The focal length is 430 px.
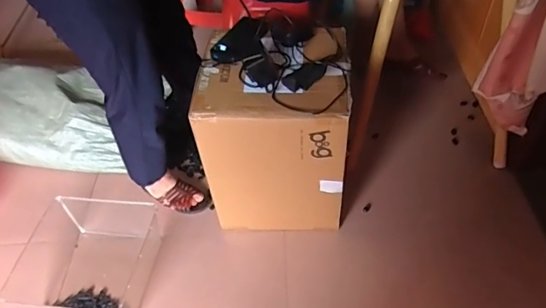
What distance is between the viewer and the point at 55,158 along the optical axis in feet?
4.48

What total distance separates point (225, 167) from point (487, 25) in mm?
963

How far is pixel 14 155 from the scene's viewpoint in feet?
4.53

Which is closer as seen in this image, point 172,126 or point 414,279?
point 414,279

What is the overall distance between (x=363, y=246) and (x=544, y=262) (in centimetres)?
46.2

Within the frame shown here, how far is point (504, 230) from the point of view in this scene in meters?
1.22

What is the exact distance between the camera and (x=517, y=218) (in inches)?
47.61

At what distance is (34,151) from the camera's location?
136.3cm

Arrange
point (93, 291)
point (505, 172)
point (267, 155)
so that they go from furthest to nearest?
1. point (505, 172)
2. point (93, 291)
3. point (267, 155)

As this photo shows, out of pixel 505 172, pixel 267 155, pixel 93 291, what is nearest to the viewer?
pixel 267 155

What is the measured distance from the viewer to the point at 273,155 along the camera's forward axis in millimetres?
988

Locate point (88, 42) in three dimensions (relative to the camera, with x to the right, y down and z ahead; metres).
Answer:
(-0.347, -0.208, 0.813)

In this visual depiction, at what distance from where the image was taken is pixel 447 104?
142.0 centimetres

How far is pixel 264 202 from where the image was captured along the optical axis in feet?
3.82

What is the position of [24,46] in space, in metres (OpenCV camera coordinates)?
(-1.052, -0.454, 1.834)

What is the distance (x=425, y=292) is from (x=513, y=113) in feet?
1.73

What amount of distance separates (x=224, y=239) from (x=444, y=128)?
0.78m

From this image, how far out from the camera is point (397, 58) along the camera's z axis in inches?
56.28

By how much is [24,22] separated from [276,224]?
4.729 feet

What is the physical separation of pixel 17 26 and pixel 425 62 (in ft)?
5.52

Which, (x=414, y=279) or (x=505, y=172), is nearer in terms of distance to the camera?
(x=414, y=279)

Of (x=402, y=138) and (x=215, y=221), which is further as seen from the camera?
(x=402, y=138)

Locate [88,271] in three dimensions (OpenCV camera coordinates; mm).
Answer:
(-520, 331, 1223)
